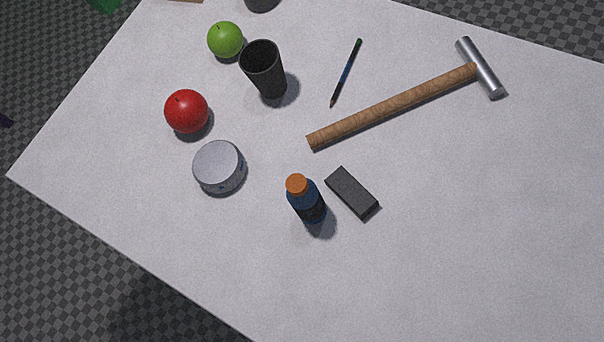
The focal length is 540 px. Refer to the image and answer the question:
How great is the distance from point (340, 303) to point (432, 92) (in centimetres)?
35.4

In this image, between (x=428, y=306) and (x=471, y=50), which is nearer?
(x=428, y=306)

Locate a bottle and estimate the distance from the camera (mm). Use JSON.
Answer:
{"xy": [305, 199], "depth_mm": 746}

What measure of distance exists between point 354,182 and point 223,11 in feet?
1.52

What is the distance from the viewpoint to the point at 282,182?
86.3cm

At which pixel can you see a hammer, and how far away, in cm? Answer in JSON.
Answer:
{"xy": [416, 94], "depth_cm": 84.6}

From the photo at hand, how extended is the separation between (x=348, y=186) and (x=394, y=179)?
0.235 feet

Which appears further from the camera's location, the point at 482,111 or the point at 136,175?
the point at 136,175

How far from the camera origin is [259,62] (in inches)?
35.97

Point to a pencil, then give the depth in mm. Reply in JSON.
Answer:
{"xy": [345, 71], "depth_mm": 913}

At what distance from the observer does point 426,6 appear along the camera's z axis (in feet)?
6.74

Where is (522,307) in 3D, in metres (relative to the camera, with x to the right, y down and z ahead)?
(0.287, 0.177, 0.711)

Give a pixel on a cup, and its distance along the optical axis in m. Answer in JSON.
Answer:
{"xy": [259, 61], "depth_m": 0.912}

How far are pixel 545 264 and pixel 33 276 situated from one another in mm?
1821

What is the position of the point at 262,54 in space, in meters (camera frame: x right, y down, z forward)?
(-0.067, -0.195, 0.901)

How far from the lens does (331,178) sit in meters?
0.82

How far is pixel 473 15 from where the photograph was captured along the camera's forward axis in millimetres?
1989

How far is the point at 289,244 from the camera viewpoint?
32.24 inches

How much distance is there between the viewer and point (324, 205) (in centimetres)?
80.7

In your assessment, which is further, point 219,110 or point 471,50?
point 219,110

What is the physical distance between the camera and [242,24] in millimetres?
1020
